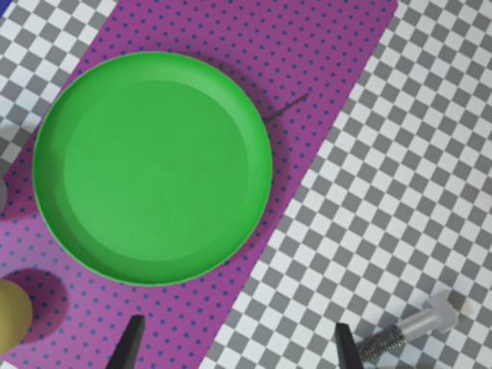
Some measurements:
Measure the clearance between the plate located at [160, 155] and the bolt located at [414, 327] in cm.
14
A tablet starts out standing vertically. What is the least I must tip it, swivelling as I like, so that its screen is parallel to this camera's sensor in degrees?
83
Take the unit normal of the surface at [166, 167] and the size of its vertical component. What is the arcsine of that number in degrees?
90
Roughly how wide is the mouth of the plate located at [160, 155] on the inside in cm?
22
